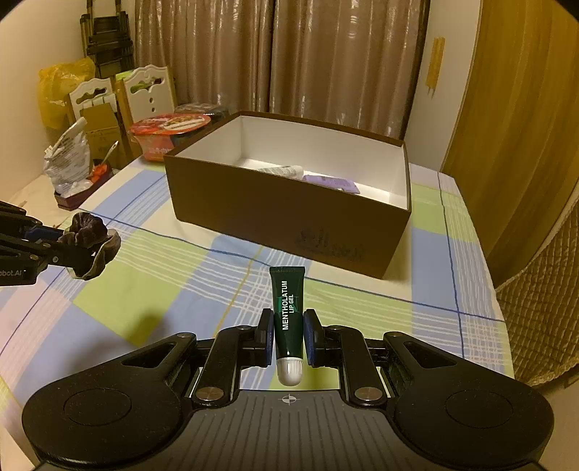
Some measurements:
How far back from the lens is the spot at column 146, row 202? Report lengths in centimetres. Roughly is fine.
45 centimetres
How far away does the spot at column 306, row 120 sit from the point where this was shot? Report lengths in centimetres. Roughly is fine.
48 centimetres
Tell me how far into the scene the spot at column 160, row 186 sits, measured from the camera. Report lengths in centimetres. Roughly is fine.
49 centimetres
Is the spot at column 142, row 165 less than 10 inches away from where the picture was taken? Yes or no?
no
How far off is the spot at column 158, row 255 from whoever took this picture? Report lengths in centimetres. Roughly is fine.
36 centimetres
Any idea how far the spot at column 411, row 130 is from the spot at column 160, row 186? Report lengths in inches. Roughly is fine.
47 inches
